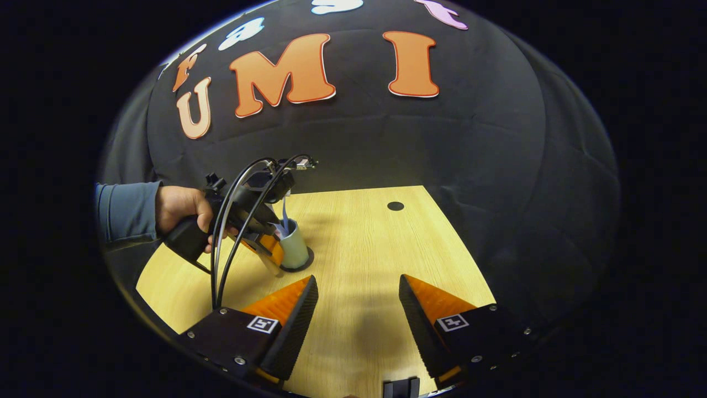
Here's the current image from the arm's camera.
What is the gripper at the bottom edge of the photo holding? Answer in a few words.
Nothing, it's empty.

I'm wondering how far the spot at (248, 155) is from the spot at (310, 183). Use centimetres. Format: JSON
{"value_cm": 28.0}

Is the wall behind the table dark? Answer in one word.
Yes

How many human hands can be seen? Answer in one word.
One

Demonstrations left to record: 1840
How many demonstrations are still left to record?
There are 1840 demonstrations left to record.

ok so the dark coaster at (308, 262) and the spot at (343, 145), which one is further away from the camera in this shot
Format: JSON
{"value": "spot at (343, 145)"}

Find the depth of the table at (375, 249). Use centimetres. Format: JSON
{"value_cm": 37.6}

